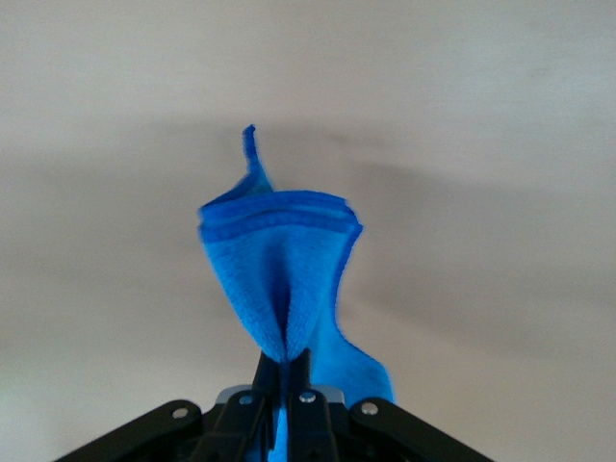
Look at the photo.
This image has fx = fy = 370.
Looking at the spot at (578,263) and the spot at (35,299), the one further back is the spot at (35,299).
Seen from the camera, the spot at (216,407) lies at a depth of 0.12 meters.
As far as I can tell, the spot at (500,291) is 0.32 meters from the camera.
As far as I can tell, the spot at (384,237) is 0.33 meters from the camera.
The distance of the spot at (384,237) from the spot at (489,361) is about 0.15 meters.
Straight-line distance, the spot at (35,299) to the spot at (57,196): 0.14 meters.
In this image, the depth of the spot at (57,196) is roughly 0.40 meters.
